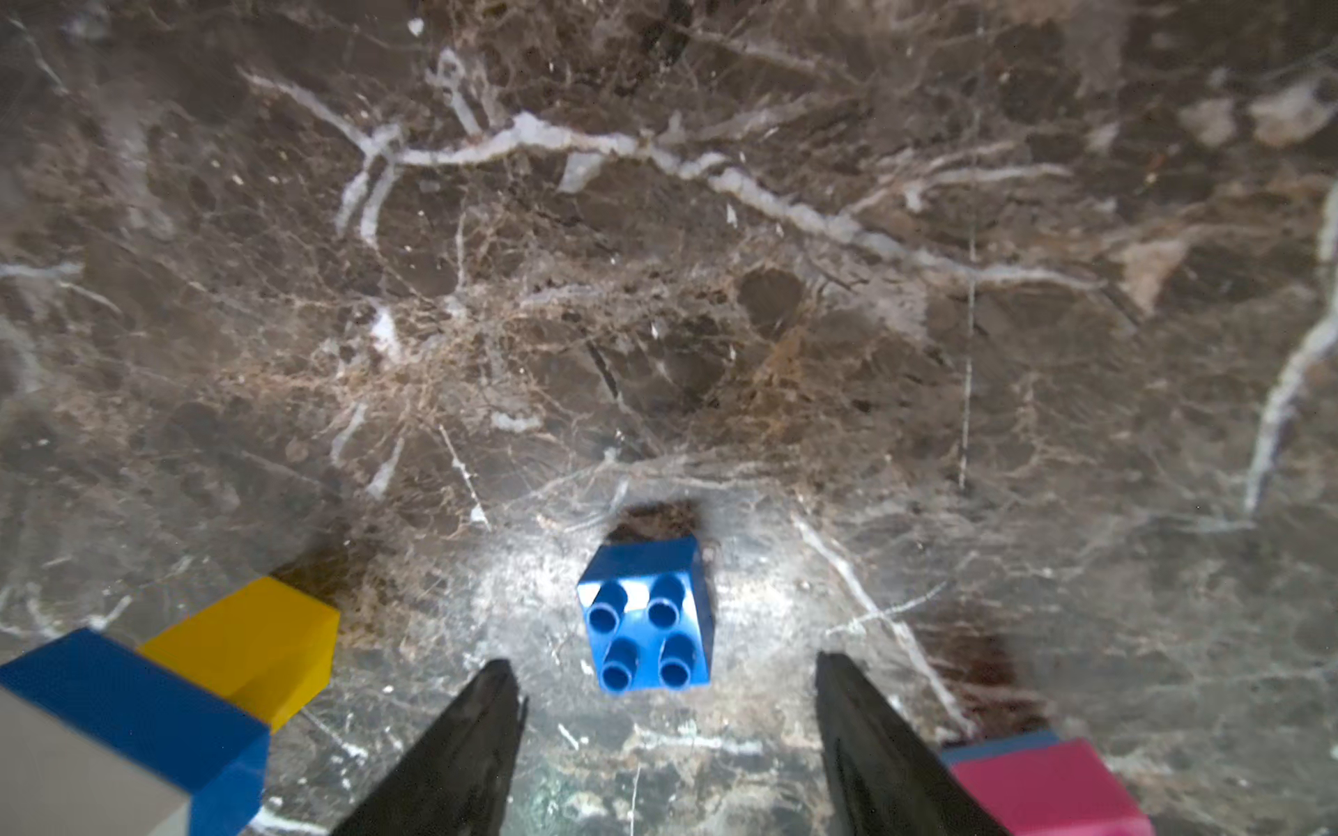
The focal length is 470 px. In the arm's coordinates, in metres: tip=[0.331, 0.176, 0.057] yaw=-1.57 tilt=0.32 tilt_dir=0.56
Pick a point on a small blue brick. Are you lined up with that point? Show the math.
Small blue brick: pixel (648, 615)
Where the gripper would land: (688, 603)
Offset right in the image ≈ -0.010 m
Offset up in the image ≈ -0.002 m
Image right, in the arm's axes = (cos(yaw), sin(yaw)) = (cos(-1.57), sin(-1.57)) = (0.001, -1.000)
Image up, in the arm's axes = (-sin(yaw), cos(yaw)) = (1.000, 0.001)
Move = offset right * image right + offset up * image up = -0.010 * (0.001, -1.000) + (-0.002) * (1.000, 0.001) = (-0.002, 0.010) m
Goal = tip + move = (0.331, 0.176) + (-0.002, 0.010) = (0.329, 0.186) m
Length of the move = sqrt((-0.002)^2 + 0.010^2) = 0.010 m
Lined up (within 0.02 m)? 0.010 < 0.02, so yes
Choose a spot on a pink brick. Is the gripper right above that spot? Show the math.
Pink brick: pixel (1042, 785)
Where the gripper would land: (688, 603)
Offset right in the image ≈ 0.083 m
Offset up in the image ≈ -0.030 m
Image right, in the arm's axes = (cos(yaw), sin(yaw)) = (cos(-1.57), sin(-1.57)) = (0.001, -1.000)
Image up, in the arm's axes = (-sin(yaw), cos(yaw)) = (1.000, 0.001)
Move = offset right * image right + offset up * image up = 0.083 * (0.001, -1.000) + (-0.030) * (1.000, 0.001) = (-0.030, -0.083) m
Goal = tip + move = (0.331, 0.176) + (-0.030, -0.083) = (0.301, 0.093) m
Length of the move = sqrt((-0.030)^2 + (-0.083)^2) = 0.088 m
Lined up (within 0.02 m)? 0.088 >= 0.02, so no
